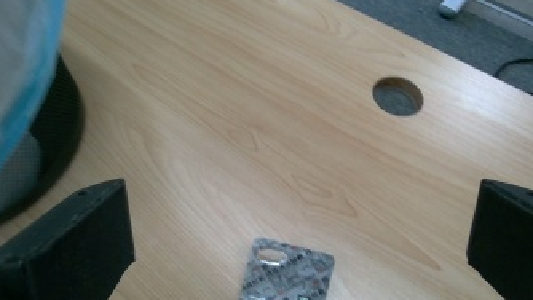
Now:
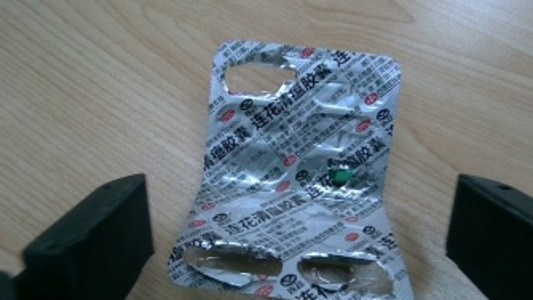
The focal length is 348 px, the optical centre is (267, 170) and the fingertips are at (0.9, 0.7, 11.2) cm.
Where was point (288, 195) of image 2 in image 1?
out of view
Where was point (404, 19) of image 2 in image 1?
[352, 213]
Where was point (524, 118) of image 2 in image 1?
[401, 280]
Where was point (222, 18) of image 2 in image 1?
[258, 202]
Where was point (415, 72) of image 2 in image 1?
[351, 248]
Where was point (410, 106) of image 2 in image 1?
[346, 267]
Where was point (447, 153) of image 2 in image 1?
[358, 295]
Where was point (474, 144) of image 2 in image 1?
[372, 291]
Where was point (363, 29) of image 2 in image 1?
[330, 218]
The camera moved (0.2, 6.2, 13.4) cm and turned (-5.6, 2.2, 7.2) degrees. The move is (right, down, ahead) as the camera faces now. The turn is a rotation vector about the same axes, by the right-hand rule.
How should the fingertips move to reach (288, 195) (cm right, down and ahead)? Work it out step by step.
Same point in image 1: out of view, so can't triangulate
Depth by eye ≈ 10.7 cm
Right of the camera = (x - centre x) × depth / focal length = (288 - 267) × 10.7 / 348 = 0.6 cm
Down from the camera = (y - centre y) × depth / focal length = (195 - 170) × 10.7 / 348 = 0.8 cm
Offset = (right, down, depth) - fingertips = (0.6, 0.8, 10.7) - (0.9, 0.7, 11.2) = (-0.3, 0.1, -0.5) cm
Between the fingers? yes
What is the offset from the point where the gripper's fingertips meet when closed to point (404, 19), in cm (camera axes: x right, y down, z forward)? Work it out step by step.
Same point in image 1: (352, 213)
Lens distortion: small
With the camera's turn undone = (352, 213) rotated by (5.6, -2.2, -7.2) degrees = (340, 169)
Shift in y = 169 - 19 = 150 px
Pixels from centre = 169 - 170 = -1 px
Depth = (focal length × move down - pixels from centre × move ahead) / shift = (348 × 6.2 - (-1) × 13.4) / 150 = (2157.6 - (-13.4)) / 150 = 2171 / 150 = 14.5 cm
Right of the camera = (x - centre x) × depth / focal length = (404 - 267) × 14.5 / 348 = 5.7 cm
Down from the camera = (y - centre y) × depth / focal length = (19 - 170) × 14.5 / 348 = -6.3 cm
Offset = (right, down, depth) - fingertips = (5.7, -6.3, 14.5) - (0.9, 0.7, 11.2) = (4.8, -7.0, 3.3) cm
Between the fingers? no
